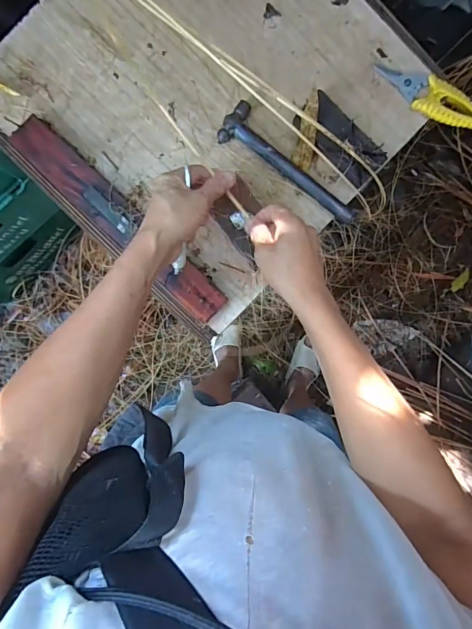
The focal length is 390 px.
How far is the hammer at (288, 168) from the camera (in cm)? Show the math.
Edges: (235, 106), (348, 223)
Actual span across the line of sight ≈ 22.2 cm
Apparent span = √((348 − 235)² + (223 − 106)²) = 163 px
Depth = focal length × actual span / apparent span = 390 × 22.2 / 163 = 53.1 cm
